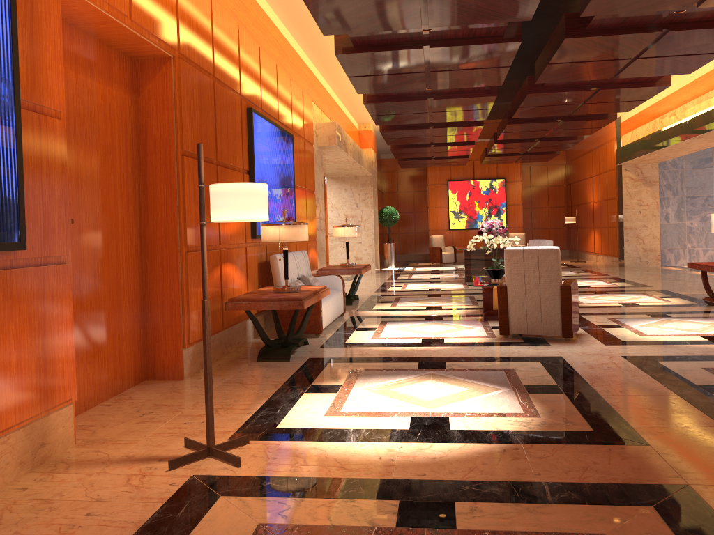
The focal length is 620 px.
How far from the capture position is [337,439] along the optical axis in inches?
137

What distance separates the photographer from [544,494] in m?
2.69

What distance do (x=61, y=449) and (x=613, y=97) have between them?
9.75 meters

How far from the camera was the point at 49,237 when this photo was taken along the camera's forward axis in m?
3.28

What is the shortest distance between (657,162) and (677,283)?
5.54 meters

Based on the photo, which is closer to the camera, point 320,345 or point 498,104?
point 320,345

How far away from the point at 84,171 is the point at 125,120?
75 cm

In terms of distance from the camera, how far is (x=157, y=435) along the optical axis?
3.66 metres

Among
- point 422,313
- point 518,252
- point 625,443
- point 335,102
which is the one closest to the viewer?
point 625,443

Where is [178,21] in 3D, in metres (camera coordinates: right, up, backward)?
(-1.47, 1.81, -5.07)

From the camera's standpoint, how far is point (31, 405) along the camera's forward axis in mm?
3105

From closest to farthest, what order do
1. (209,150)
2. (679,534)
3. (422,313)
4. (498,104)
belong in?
(679,534) < (209,150) < (422,313) < (498,104)

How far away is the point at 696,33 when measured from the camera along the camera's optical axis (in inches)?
273

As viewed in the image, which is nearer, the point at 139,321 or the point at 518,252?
the point at 139,321

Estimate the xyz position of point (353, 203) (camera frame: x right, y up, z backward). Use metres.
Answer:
(-0.11, 1.11, -17.26)

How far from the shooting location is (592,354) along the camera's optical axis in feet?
18.2

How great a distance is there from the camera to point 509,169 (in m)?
21.3

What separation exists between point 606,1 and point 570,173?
683 inches

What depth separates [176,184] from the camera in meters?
5.05

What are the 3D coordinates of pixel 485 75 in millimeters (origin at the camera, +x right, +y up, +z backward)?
(1783, 2319, -8561)

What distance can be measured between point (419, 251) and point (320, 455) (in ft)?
68.5

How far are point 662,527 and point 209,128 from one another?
4.69m

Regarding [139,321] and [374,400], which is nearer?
[374,400]
